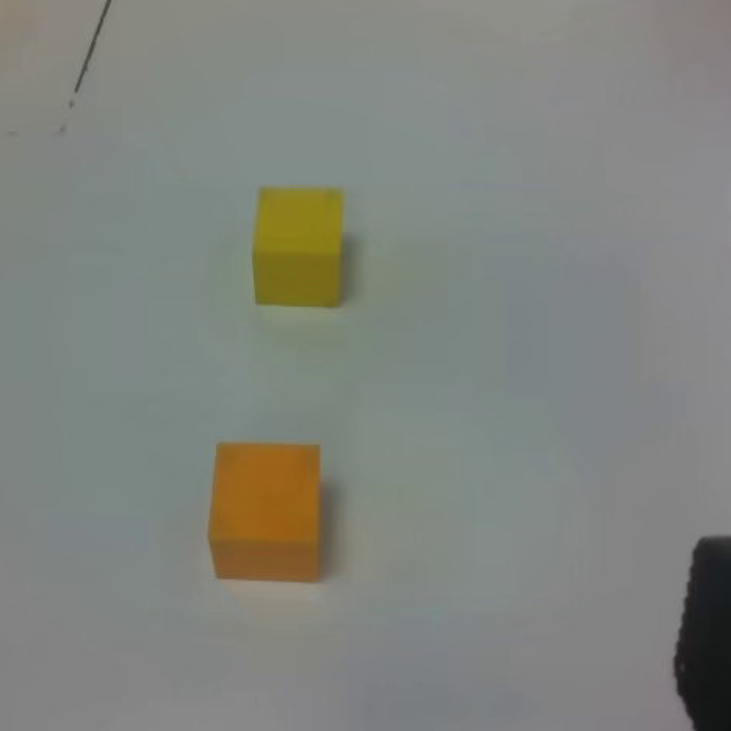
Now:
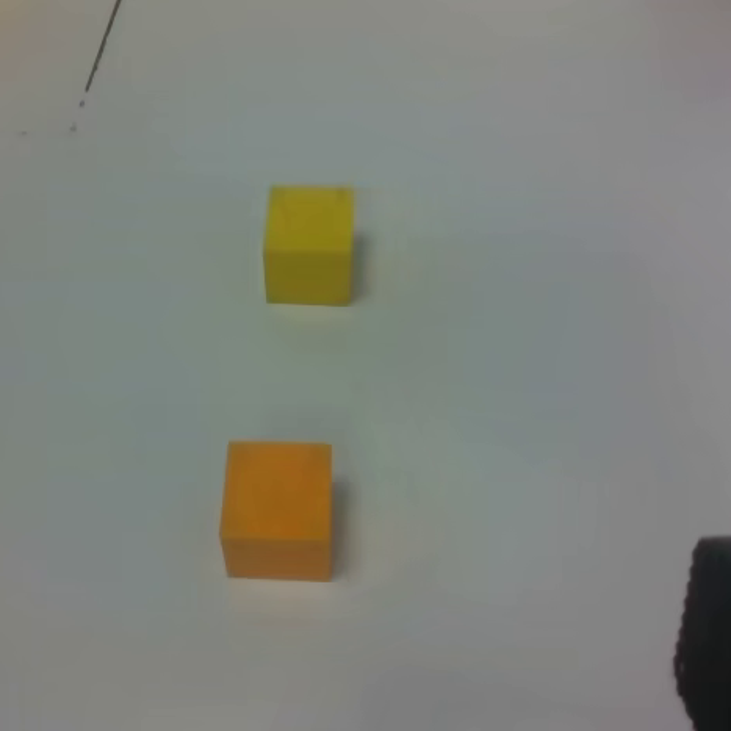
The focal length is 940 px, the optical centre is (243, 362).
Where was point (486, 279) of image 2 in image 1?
[474, 280]
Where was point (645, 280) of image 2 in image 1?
[633, 282]
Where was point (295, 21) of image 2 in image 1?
[285, 21]
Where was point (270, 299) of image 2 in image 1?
[258, 301]
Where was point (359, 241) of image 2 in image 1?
[348, 243]
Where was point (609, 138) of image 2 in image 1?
[598, 140]
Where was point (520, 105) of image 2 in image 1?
[509, 107]
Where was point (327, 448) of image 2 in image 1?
[316, 449]
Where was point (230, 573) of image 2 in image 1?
[219, 575]
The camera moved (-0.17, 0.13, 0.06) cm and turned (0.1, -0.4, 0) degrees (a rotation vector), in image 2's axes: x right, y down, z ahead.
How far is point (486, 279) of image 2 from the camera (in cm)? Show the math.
In image 1: (474, 280)
Lens distortion: small
With the camera's turn undone = (474, 280) rotated by (-0.1, 0.4, 0) degrees = (481, 282)
Disparity in x = 481 - 486 = -5 px, too small to triangulate
Depth: about 45.3 cm
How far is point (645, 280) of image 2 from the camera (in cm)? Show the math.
In image 1: (633, 282)
Lens distortion: small
With the camera's turn undone = (633, 282) rotated by (-0.1, 0.4, 0) degrees = (641, 283)
Disparity in x = 641 - 645 = -4 px, too small to triangulate
Depth: about 44.6 cm
